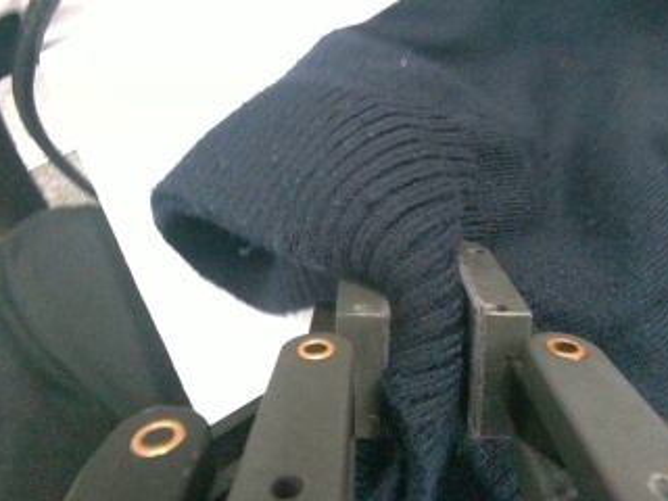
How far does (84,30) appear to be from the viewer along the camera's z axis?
0.294 metres

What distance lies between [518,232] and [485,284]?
4.9 cm

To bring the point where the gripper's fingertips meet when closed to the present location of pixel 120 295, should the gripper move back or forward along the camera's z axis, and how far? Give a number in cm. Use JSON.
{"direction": "forward", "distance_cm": 18.0}

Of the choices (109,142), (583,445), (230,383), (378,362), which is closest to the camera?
(583,445)

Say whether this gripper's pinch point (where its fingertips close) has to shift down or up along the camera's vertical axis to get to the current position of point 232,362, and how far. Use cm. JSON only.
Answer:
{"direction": "down", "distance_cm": 3.4}

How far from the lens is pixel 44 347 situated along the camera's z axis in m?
0.276

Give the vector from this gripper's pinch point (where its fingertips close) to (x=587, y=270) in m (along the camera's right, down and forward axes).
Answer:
(0.048, -0.003, 0.002)

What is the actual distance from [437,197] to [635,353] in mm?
60

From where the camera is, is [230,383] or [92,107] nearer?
[230,383]

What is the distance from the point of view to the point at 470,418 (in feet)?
0.262

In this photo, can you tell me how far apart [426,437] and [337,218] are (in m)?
0.043

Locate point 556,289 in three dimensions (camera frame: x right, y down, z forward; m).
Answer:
(0.055, 0.010, 0.108)

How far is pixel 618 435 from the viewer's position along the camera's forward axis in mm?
51

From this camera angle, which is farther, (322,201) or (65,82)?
(65,82)

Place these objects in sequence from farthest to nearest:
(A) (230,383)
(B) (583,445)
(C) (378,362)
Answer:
(A) (230,383) > (C) (378,362) > (B) (583,445)

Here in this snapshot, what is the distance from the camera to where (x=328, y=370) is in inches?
2.62

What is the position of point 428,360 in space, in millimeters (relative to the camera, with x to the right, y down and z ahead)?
(17, 20, 80)

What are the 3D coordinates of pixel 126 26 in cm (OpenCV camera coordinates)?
(-12.9, -14.0, 29.2)

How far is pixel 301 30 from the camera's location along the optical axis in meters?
0.275

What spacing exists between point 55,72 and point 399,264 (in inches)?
10.94

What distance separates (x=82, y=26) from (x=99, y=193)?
14.2 cm

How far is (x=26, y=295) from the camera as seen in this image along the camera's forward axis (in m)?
0.297

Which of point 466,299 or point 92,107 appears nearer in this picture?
point 466,299

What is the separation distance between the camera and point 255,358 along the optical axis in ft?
0.577

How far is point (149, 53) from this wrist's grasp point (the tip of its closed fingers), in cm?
24.3

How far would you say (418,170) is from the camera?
9.1 centimetres

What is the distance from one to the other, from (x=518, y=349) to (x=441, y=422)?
0.062 feet
